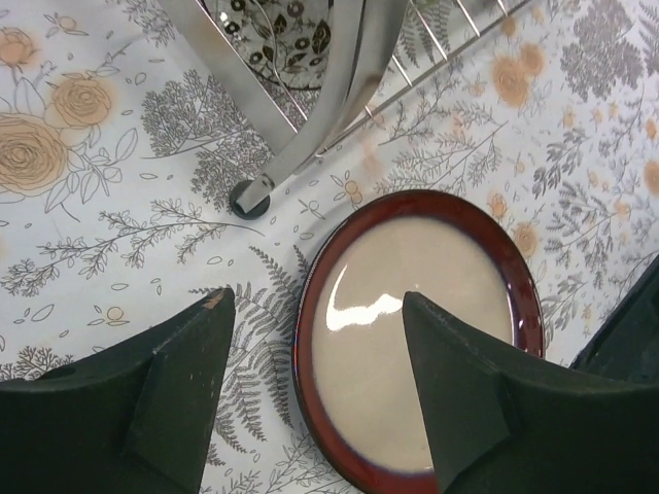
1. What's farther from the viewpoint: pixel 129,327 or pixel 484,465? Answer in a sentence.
Seen from the camera, of pixel 129,327 and pixel 484,465 the further one is pixel 129,327.
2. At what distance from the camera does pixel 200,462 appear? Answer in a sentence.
As far as I can tell, pixel 200,462 is 4.4 inches from the camera.
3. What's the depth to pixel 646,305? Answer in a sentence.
Looking through the camera, pixel 646,305 is about 15.8 inches away.
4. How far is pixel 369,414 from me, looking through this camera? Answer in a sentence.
The range from the camera to pixel 369,414 is 10.2 inches.
